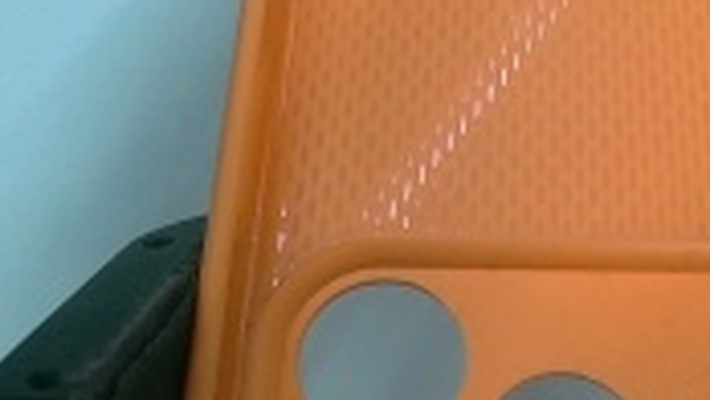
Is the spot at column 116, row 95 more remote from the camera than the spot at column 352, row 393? yes
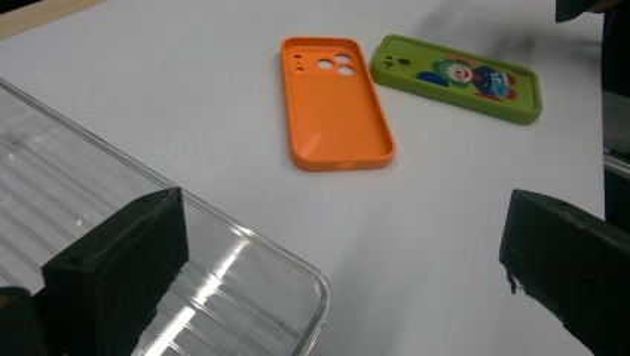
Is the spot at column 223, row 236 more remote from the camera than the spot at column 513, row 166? no
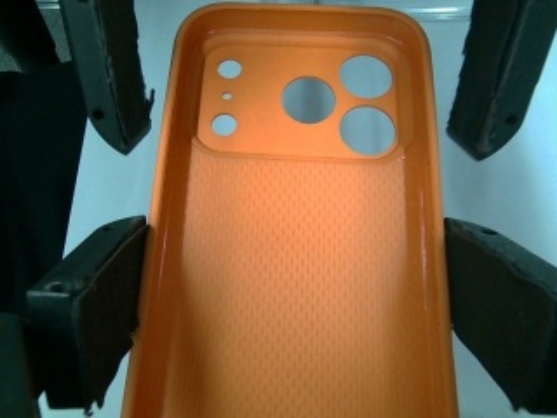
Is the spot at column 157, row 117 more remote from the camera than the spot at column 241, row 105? yes
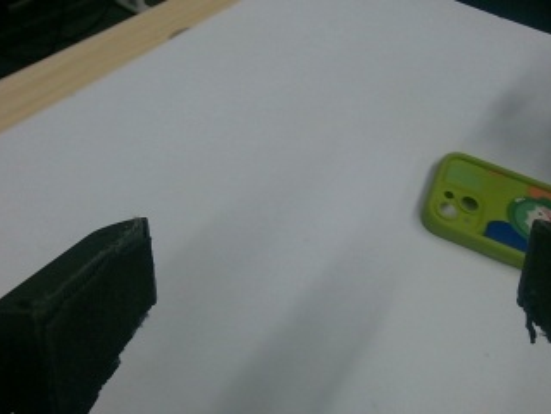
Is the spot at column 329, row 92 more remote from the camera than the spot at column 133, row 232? yes
